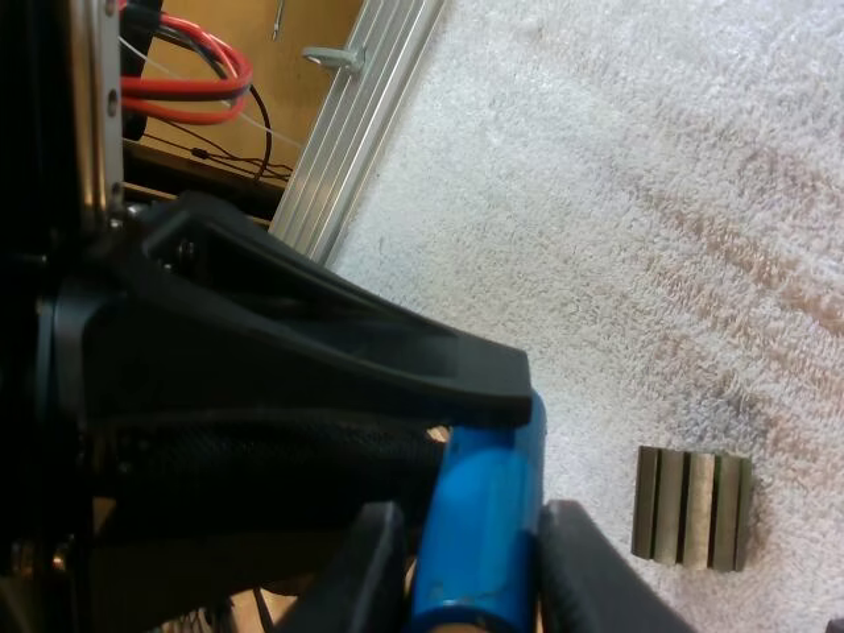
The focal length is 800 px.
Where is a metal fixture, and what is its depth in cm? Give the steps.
Pixel: (693, 495)
Endpoints: (687, 567), (696, 452)
Apparent size = √((696 - 687)² + (567 - 452)²) = 115 px
Physical size ≈ 4.0 cm
Depth = focal length · physical size / apparent size = 800 · 4.0 / 115 = 27.8 cm
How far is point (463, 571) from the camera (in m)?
0.096
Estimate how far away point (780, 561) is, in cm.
28.9
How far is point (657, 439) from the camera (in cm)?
33.7
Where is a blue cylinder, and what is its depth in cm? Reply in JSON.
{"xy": [476, 563], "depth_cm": 9.8}
